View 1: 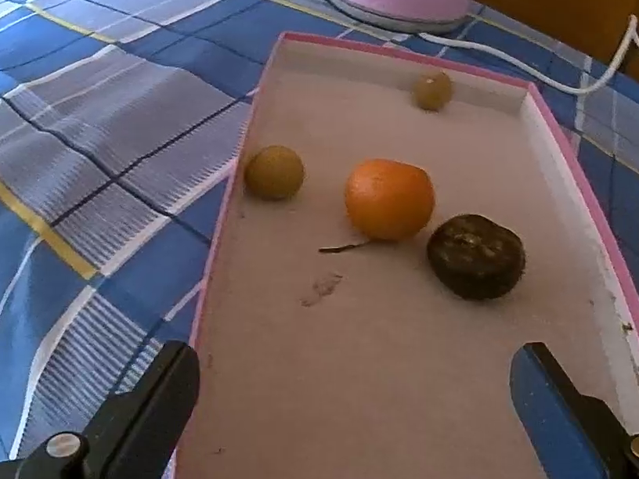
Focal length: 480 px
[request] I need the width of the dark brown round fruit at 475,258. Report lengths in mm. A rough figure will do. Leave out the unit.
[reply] 46
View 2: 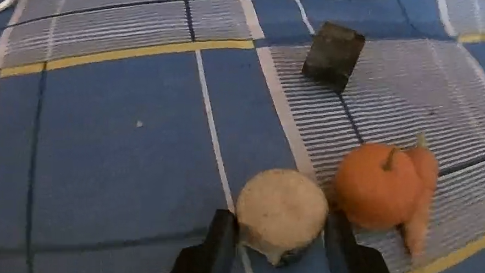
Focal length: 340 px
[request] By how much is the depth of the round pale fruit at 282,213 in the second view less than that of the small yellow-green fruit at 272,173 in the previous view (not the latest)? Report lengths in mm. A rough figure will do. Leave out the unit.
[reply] 105
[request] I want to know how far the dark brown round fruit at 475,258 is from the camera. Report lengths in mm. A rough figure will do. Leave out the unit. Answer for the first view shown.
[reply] 206
